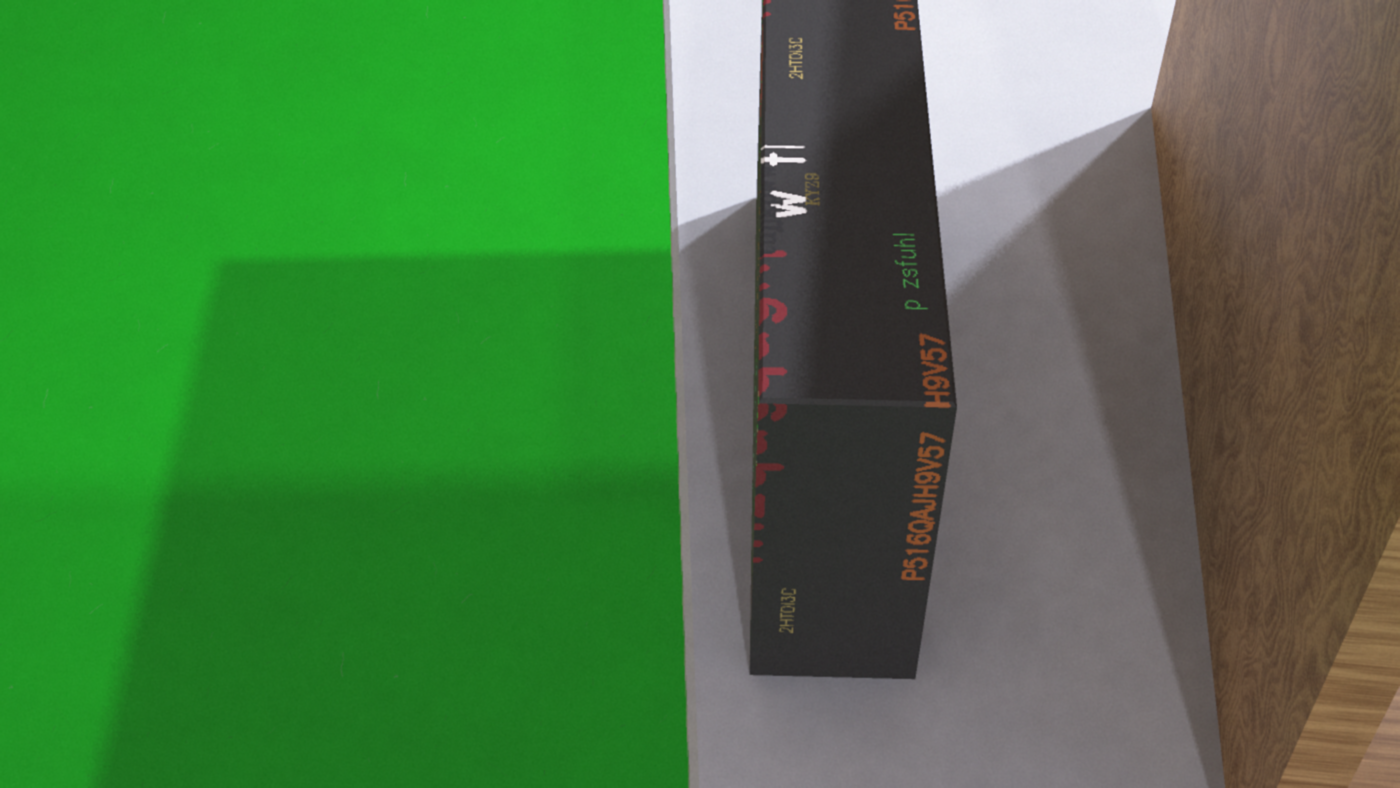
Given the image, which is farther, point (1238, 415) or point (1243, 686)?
point (1238, 415)

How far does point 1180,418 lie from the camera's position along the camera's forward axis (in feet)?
1.490

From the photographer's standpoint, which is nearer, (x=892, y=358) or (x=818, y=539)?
(x=892, y=358)

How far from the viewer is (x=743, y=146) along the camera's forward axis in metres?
0.533

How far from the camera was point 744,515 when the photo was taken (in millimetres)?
432

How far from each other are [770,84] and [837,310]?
0.076 metres

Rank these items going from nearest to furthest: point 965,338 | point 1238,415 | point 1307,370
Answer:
point 1307,370, point 1238,415, point 965,338

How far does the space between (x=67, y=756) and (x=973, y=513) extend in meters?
0.855

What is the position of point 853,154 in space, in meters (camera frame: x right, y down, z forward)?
(0.034, -0.053, 0.383)

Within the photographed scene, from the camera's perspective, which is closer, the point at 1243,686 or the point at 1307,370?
the point at 1307,370

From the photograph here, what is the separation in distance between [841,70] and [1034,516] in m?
0.120

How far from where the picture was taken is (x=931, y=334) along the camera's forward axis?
1.129 ft

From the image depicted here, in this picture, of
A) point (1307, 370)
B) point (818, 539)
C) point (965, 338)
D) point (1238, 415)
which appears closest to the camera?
point (1307, 370)

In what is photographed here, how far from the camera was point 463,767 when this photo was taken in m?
1.109

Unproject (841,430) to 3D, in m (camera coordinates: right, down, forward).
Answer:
(0.027, 0.007, 0.337)

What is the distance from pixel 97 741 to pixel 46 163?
0.618 meters

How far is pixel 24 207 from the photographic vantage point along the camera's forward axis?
1.489 metres

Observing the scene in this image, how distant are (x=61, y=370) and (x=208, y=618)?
0.941 feet

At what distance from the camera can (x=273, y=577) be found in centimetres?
121.4

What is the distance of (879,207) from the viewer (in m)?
0.371

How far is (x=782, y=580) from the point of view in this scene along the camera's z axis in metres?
0.372

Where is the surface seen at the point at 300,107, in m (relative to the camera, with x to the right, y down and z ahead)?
(-0.364, -0.261, 1.585)

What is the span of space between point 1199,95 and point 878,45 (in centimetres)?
10.9
